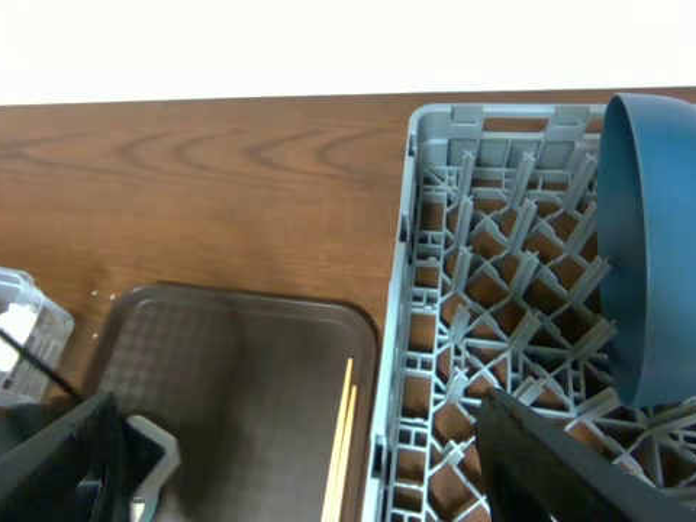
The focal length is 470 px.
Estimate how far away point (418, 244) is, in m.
0.491
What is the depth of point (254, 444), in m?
0.440
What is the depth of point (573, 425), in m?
0.388
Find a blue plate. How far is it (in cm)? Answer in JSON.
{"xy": [676, 237], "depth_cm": 21.8}
